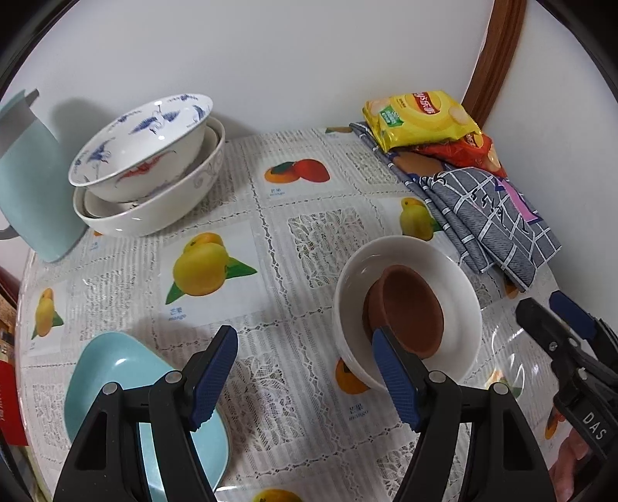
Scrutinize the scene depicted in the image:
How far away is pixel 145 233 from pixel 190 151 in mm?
90

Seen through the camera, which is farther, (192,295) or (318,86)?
(318,86)

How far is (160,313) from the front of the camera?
179 millimetres

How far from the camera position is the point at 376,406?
0.16 metres

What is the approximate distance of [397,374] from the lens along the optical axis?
0.264 feet

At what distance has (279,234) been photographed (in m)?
0.23

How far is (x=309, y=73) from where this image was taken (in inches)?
10.87

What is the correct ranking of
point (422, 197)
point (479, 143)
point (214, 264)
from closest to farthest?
point (214, 264) → point (422, 197) → point (479, 143)

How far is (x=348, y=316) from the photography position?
15.2 centimetres

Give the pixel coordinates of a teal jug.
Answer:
[31,185]

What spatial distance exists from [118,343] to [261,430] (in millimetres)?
128

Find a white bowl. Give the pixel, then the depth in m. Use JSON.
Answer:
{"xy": [462, 294], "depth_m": 0.162}

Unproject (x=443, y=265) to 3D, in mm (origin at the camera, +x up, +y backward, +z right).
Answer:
(3, -172, 114)

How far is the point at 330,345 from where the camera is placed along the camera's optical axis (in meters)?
0.19

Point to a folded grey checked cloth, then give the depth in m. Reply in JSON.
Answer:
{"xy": [487, 209], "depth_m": 0.249}

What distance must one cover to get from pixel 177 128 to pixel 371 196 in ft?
0.86

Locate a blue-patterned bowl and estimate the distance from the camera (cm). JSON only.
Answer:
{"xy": [143, 147], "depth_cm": 23.3}

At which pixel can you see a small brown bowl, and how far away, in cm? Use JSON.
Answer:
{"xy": [410, 309], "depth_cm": 16.2}

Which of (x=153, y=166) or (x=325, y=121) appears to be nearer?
(x=153, y=166)

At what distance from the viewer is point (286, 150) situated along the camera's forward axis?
12.22 inches

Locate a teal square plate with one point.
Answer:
(112, 379)

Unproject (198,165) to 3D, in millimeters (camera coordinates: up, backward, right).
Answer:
(104, -205, -107)

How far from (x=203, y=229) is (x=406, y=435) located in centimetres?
27.2
